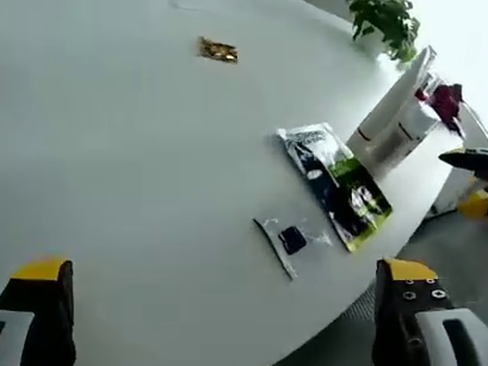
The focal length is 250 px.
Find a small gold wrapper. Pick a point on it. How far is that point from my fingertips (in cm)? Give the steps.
Where the fingertips would meet: at (218, 247), depth ≈ 12.4 cm
Small gold wrapper: at (211, 49), depth ≈ 38.1 cm
Forward = object depth − fingertip depth = 38.1 − 12.4 = 25.7 cm
Right of the fingertips ≈ -1.6 cm
Down from the fingertips ≈ -21.1 cm
Distance = √(forward² + right² + down²) = √(25.7² + (-1.6)² + (-21.1)²) = 33.3 cm
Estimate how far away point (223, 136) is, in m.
0.261
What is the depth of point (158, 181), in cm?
20.0
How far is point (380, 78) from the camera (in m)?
0.723
